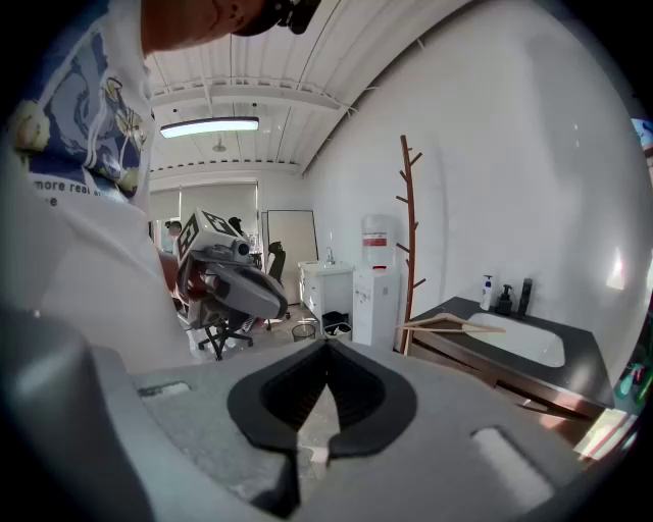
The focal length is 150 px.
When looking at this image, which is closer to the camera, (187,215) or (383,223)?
(383,223)

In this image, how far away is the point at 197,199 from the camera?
2.592 metres

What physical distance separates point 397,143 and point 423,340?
1.398m

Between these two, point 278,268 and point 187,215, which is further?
point 187,215

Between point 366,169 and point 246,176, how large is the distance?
8.949 ft

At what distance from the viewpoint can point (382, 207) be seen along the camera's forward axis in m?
1.311

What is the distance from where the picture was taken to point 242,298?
0.461 ft

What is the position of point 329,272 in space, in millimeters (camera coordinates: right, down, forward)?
(21, 124, 1738)

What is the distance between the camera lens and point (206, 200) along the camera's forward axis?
8.741 feet

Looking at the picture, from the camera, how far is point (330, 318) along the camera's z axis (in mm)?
1679

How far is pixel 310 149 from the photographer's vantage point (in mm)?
2442

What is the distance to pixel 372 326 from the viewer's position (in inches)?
44.64

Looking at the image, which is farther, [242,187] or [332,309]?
[242,187]

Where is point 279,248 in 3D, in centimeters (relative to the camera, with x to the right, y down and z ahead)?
(-70.2, -19.9, 217.6)

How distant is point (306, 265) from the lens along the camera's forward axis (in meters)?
2.235

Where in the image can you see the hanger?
(449, 324)

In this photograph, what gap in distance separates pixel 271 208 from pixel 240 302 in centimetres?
332.5

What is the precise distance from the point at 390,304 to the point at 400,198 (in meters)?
0.809
